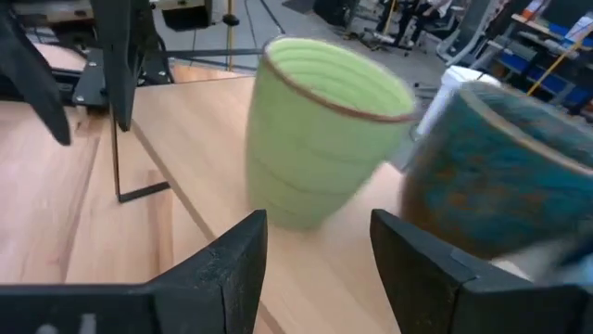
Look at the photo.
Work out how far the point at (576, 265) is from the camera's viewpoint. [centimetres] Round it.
12 cm

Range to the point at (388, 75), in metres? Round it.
0.19 m

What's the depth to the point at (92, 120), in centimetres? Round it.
43 cm

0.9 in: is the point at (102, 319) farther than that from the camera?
Yes

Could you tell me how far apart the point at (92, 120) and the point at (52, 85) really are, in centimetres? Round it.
31 cm

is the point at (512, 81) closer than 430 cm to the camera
Yes

